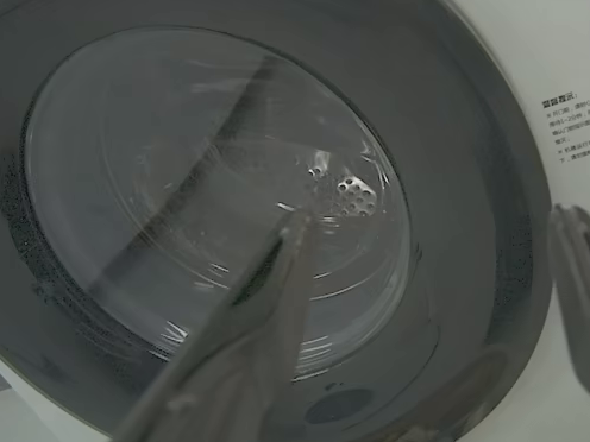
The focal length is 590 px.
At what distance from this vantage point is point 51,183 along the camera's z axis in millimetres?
513

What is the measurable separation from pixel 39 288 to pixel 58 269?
0.066 feet

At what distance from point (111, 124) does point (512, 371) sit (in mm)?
356

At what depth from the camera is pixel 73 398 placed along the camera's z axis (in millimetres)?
569

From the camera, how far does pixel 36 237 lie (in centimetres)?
53.0

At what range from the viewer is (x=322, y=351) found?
0.522 m

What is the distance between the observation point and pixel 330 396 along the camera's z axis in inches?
19.82

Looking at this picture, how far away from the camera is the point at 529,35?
328 millimetres

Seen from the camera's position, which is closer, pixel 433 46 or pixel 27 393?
pixel 433 46

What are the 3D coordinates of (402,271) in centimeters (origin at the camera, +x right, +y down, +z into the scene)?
(8.0, 3.9, 44.4)

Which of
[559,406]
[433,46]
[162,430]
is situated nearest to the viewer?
[162,430]

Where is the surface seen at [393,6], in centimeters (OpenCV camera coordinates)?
(5.1, -11.6, 30.6)

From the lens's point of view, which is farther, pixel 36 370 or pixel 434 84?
pixel 36 370

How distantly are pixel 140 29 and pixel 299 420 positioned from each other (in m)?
0.329

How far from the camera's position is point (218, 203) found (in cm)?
53.7

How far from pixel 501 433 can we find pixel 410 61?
35.0 centimetres

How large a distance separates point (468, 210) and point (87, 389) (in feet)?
1.220

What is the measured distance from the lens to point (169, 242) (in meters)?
0.562

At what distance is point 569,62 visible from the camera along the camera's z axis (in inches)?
12.95

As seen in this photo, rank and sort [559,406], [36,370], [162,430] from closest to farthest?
[162,430], [559,406], [36,370]

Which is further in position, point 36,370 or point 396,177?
point 36,370

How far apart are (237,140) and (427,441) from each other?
0.916 feet

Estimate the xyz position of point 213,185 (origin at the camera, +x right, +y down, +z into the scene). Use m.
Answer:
(-0.067, -0.031, 0.526)
